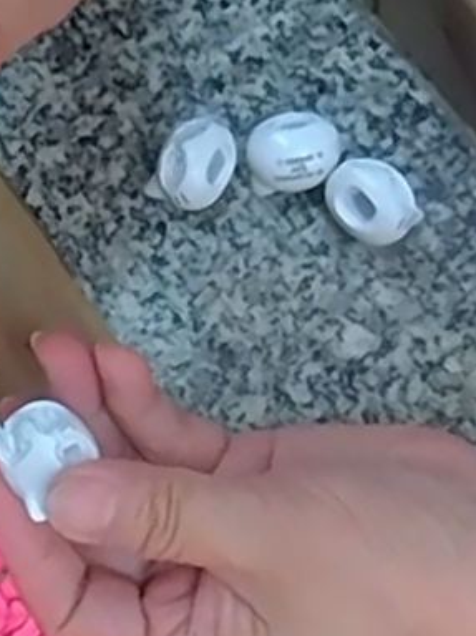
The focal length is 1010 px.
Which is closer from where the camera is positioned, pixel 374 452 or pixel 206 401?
pixel 374 452

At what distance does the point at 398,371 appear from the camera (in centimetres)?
29.1

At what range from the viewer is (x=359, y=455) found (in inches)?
9.56

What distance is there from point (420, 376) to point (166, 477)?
9.8 cm

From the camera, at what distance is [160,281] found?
0.294 m

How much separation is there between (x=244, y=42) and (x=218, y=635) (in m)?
0.179

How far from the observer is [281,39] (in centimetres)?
31.6

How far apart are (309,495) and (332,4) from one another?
168 millimetres

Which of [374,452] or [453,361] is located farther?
[453,361]

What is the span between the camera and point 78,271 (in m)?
0.294

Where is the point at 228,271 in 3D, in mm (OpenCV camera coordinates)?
(-3, -13, 297)

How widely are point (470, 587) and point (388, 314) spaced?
0.095 metres

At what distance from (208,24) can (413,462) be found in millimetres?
154

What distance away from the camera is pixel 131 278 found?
29.4 cm

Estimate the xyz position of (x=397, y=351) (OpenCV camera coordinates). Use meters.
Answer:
(0.045, 0.010, 0.293)

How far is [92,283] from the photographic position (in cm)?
29.3

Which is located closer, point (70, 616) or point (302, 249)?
point (70, 616)

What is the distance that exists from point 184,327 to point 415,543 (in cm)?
10.0

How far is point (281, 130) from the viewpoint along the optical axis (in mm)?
291

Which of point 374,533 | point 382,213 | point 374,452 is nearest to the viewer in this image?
point 374,533

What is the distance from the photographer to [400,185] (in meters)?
0.286

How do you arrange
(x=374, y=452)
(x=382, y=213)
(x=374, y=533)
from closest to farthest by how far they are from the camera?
(x=374, y=533) < (x=374, y=452) < (x=382, y=213)

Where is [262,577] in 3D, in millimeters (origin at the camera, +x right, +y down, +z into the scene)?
(5, 55, 215)
